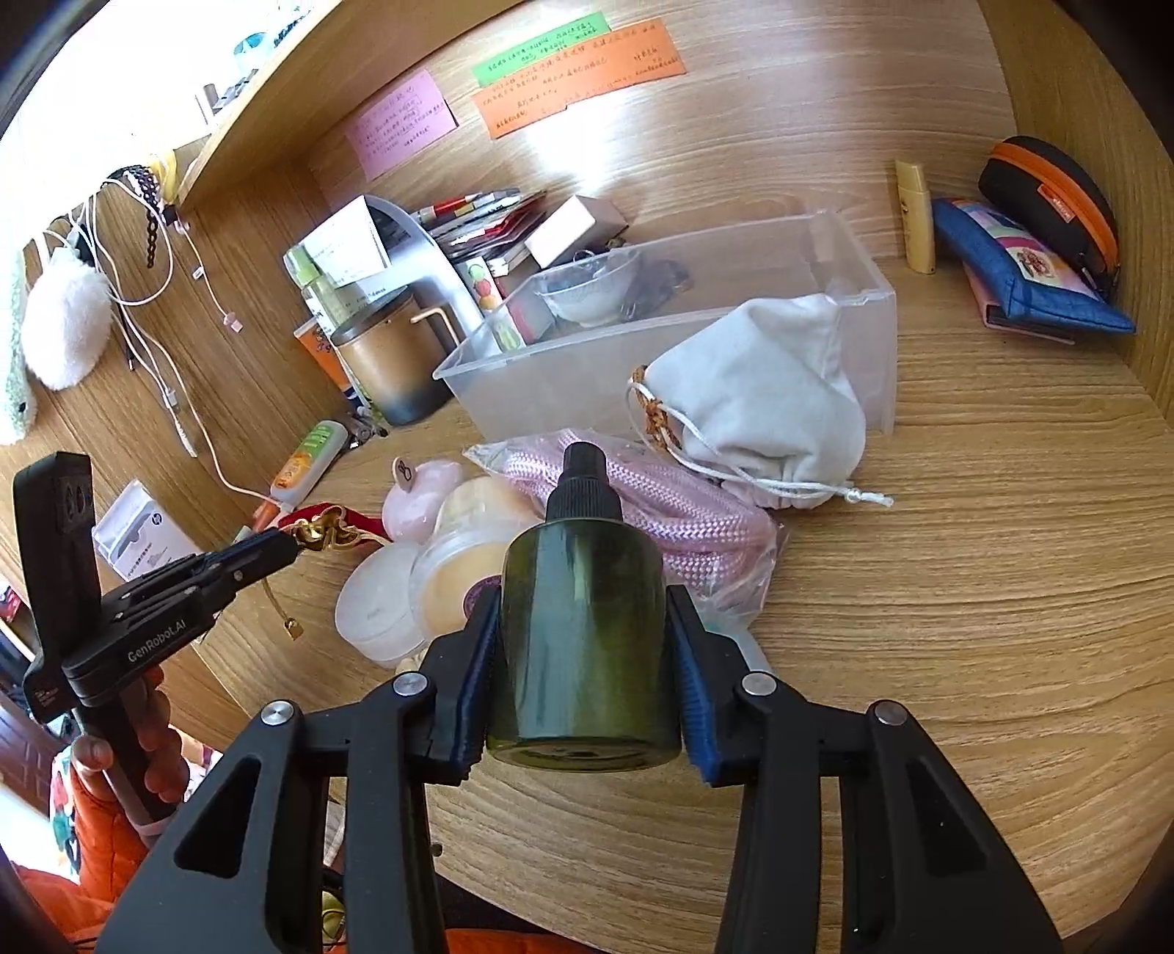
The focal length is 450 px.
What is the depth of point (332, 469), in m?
0.41
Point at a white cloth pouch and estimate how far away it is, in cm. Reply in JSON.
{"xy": [752, 402], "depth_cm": 15.2}
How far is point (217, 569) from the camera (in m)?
0.17
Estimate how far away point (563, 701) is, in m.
0.07
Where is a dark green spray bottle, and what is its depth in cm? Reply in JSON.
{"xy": [585, 697], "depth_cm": 7.5}
